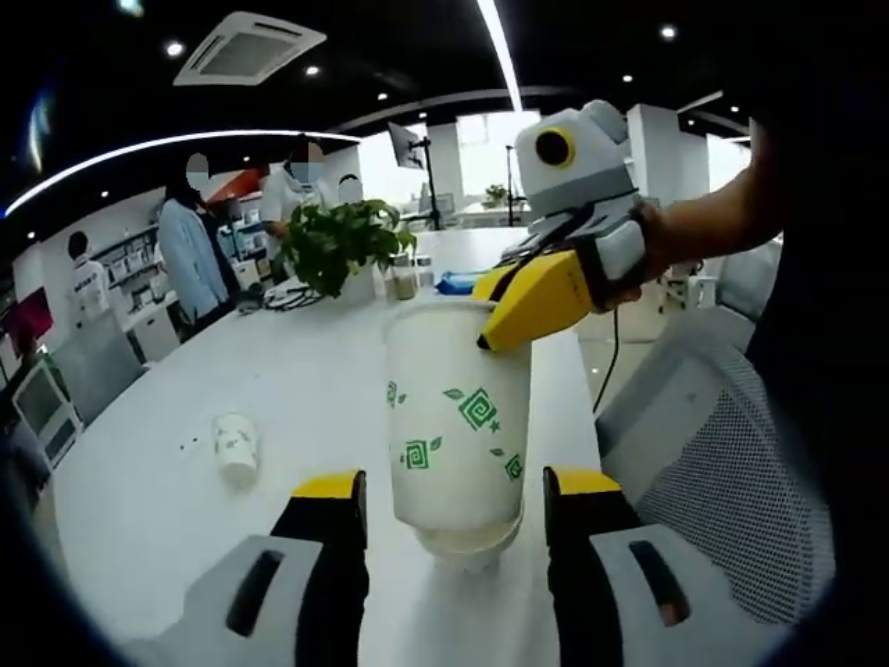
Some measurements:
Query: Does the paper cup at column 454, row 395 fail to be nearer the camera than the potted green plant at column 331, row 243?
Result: no
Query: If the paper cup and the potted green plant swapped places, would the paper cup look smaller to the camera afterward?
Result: yes
